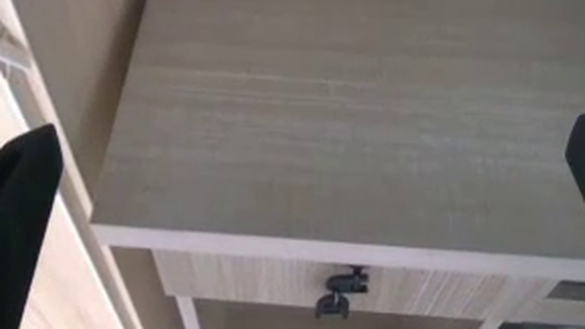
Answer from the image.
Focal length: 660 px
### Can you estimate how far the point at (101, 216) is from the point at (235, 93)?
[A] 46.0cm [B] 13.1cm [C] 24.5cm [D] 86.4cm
[B] 13.1cm

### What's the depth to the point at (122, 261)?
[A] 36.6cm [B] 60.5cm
[B] 60.5cm

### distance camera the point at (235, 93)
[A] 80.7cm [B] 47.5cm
[B] 47.5cm

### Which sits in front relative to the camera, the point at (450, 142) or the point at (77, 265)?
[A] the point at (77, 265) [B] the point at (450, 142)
[B] the point at (450, 142)

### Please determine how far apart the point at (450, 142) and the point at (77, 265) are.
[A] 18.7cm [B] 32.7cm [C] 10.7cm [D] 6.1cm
[B] 32.7cm

